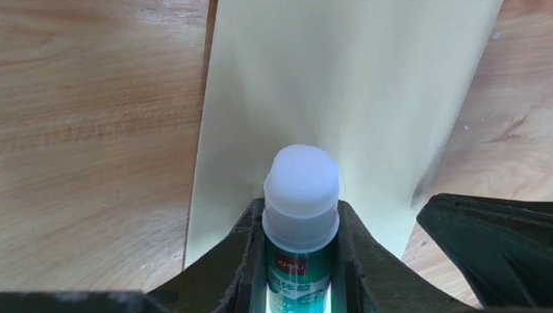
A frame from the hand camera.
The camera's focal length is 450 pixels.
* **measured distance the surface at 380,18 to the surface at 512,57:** 8 centimetres
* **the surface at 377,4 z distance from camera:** 13 centimetres
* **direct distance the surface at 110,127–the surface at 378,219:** 12 centimetres
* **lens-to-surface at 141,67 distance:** 11 centimetres
